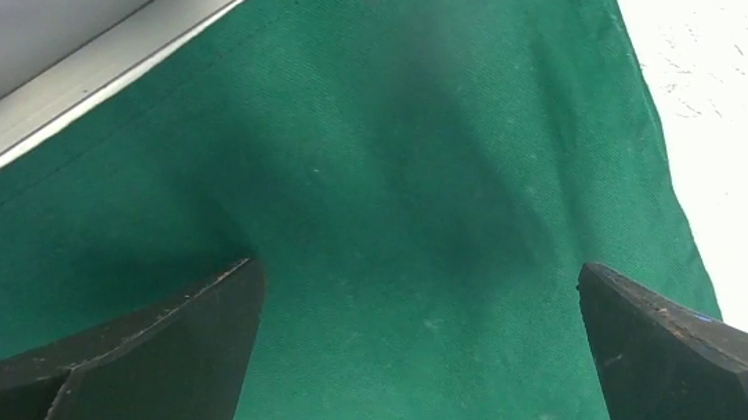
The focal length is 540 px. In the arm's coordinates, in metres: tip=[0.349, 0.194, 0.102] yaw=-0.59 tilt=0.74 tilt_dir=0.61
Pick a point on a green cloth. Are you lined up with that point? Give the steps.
Green cloth: at (418, 126)
Going straight down, the gripper lands at: (403, 257)
Error right in the picture: about 0.004 m
Error up in the picture: about 0.040 m
Picture right, in the arm's axes = (cos(yaw), sin(yaw)) = (cos(-0.59), sin(-0.59)) = (0.831, -0.556)
Picture up, in the arm's axes = (-sin(yaw), cos(yaw)) = (0.556, 0.831)
Move = error right * picture right + error up * picture up = 0.004 * (0.831, -0.556) + 0.040 * (0.556, 0.831) = (0.026, 0.031) m
Target = tip + move = (0.349, 0.194) + (0.026, 0.031) = (0.375, 0.225) m
Distance to move = sqrt(0.026^2 + 0.031^2) = 0.040 m
Lined up (within 0.02 m)? 0.040 >= 0.02, so no
